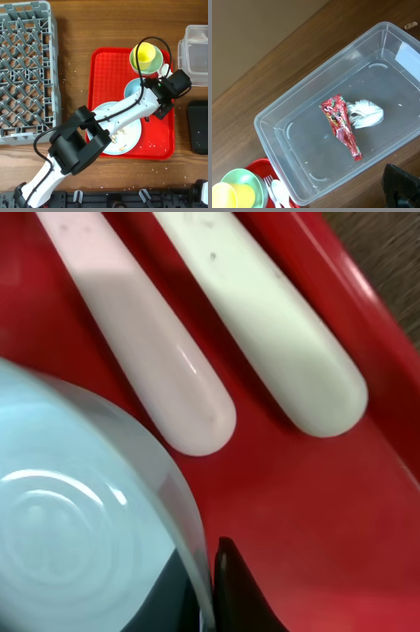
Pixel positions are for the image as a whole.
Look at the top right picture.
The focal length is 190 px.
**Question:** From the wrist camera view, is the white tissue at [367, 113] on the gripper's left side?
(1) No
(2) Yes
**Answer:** 1

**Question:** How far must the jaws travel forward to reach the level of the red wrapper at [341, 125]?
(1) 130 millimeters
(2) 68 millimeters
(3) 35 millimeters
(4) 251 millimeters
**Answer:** 4

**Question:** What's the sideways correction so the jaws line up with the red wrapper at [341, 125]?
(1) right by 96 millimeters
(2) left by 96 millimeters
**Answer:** 1

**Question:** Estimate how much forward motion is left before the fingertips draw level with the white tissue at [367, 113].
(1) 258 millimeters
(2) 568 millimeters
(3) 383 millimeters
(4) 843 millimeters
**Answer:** 1

